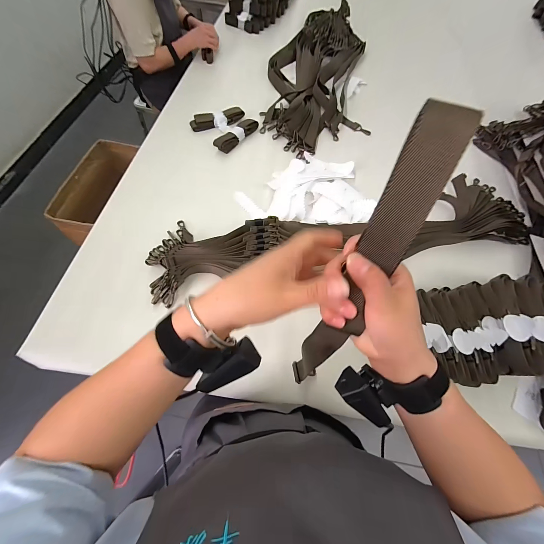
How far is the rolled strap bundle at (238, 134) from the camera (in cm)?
84.4
